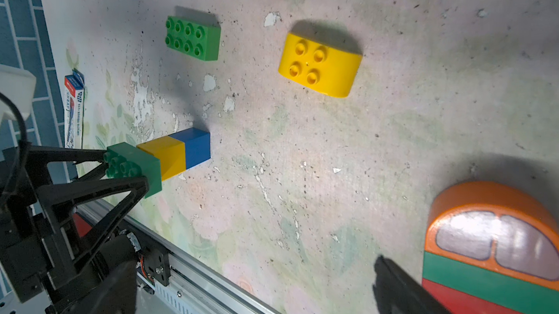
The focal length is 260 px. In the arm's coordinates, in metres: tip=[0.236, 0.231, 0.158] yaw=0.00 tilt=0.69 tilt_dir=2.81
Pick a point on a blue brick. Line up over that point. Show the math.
Blue brick: pixel (195, 137)
Spot straight below the gripper: (366, 153)
Error right in the picture ≈ -0.176 m
Error up in the picture ≈ -0.018 m (measured parallel to the ground, though from here the point appears above the landing spot)
Picture right, in the arm's axes = (cos(yaw), sin(yaw)) = (cos(0.00), sin(0.00)) = (1.000, 0.000)
Picture up, in the arm's axes = (-sin(yaw), cos(yaw)) = (0.000, 1.000)
Move = error right × picture right + error up × picture up = -0.176 × (1.000, 0.000) + (-0.018) × (0.000, 1.000) = (-0.176, -0.018) m
Goal = tip + move = (0.236, 0.231) + (-0.176, -0.018) = (0.060, 0.213) m
Length of the move = √((-0.176)² + (-0.018)²) = 0.177 m
Lined up already (within 0.02 m)? 0.177 ≥ 0.02, so no
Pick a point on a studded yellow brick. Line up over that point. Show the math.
Studded yellow brick: pixel (319, 66)
Spot straight below the gripper: (366, 153)
Error right in the picture ≈ -0.033 m
Error up in the picture ≈ 0.061 m
Picture right, in the arm's axes = (cos(yaw), sin(yaw)) = (cos(0.00), sin(0.00)) = (1.000, 0.000)
Picture up, in the arm's axes = (-sin(yaw), cos(yaw)) = (0.000, 1.000)
Move = error right × picture right + error up × picture up = -0.033 × (1.000, 0.000) + 0.061 × (0.000, 1.000) = (-0.033, 0.061) m
Goal = tip + move = (0.236, 0.231) + (-0.033, 0.061) = (0.203, 0.292) m
Length of the move = √((-0.033)² + 0.061²) = 0.069 m
Lined up already (within 0.02 m)? 0.069 ≥ 0.02, so no
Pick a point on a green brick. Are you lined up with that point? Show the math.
Green brick: pixel (192, 39)
Spot straight below the gripper: (366, 153)
Error right in the picture ≈ -0.173 m
Error up in the picture ≈ 0.082 m
Picture right, in the arm's axes = (cos(yaw), sin(yaw)) = (cos(0.00), sin(0.00)) = (1.000, 0.000)
Picture up, in the arm's axes = (-sin(yaw), cos(yaw)) = (0.000, 1.000)
Move = error right × picture right + error up × picture up = -0.173 × (1.000, 0.000) + 0.082 × (0.000, 1.000) = (-0.173, 0.082) m
Goal = tip + move = (0.236, 0.231) + (-0.173, 0.082) = (0.063, 0.313) m
Length of the move = √((-0.173)² + 0.082²) = 0.191 m
Lined up (within 0.02 m)? 0.191 ≥ 0.02, so no
